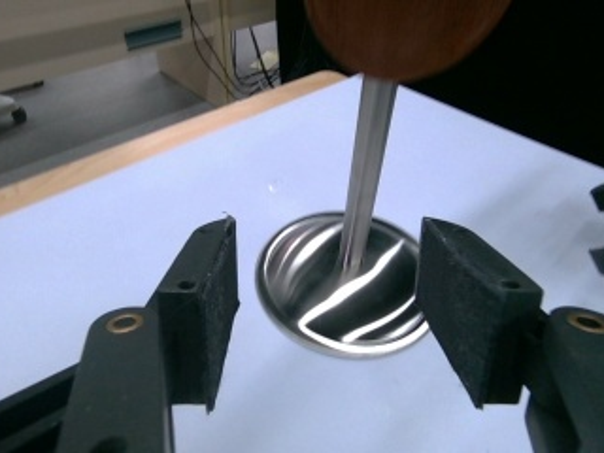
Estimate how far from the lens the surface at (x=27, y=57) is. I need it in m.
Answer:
1.158 m.
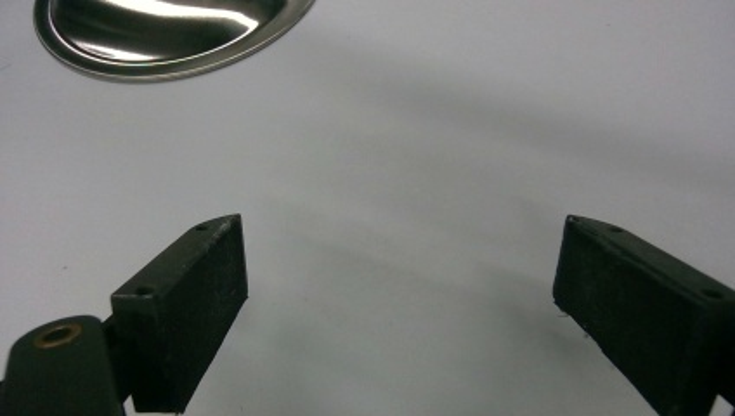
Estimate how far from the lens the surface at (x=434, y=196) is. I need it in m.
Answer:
0.128 m.
